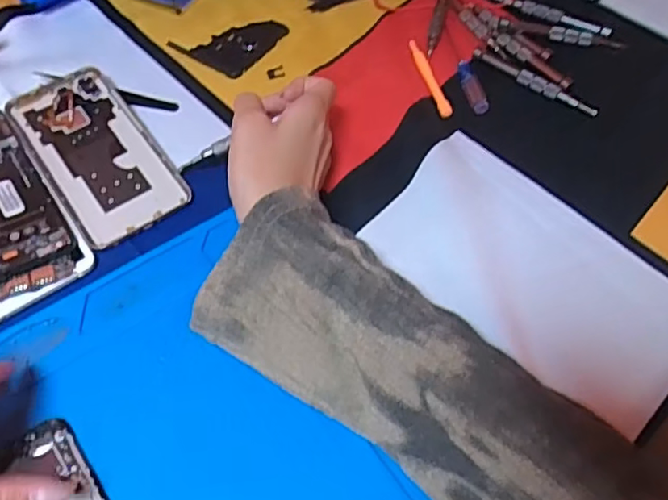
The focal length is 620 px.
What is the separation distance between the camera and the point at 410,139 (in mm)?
435

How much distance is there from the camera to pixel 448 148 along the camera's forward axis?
0.43 m

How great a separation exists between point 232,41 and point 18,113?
0.17 m

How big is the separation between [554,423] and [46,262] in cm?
30.8

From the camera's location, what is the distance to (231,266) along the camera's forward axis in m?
0.34

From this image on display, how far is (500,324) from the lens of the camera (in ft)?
1.18

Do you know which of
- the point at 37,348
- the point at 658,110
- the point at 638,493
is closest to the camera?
the point at 638,493

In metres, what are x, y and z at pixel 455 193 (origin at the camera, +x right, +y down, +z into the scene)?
(0.080, -0.037, 0.409)

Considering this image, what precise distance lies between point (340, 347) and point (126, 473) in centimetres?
12.9

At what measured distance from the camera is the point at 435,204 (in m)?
0.41

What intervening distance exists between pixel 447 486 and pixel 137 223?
251mm

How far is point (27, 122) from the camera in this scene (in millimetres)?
448

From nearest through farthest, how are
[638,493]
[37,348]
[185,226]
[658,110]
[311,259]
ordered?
[638,493] < [311,259] < [37,348] < [185,226] < [658,110]

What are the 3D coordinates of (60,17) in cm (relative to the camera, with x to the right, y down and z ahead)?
(-23.5, -20.0, 53.2)

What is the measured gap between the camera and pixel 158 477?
0.32 meters

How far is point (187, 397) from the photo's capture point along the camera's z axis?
13.51 inches

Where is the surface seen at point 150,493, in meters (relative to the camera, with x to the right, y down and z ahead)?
(-0.093, 0.124, 0.316)

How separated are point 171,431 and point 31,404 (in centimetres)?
7.9

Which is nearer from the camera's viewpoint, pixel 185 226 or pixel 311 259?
pixel 311 259

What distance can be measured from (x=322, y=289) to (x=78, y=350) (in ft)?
0.50

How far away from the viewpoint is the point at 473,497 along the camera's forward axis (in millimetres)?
290

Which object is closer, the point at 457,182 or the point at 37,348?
the point at 37,348
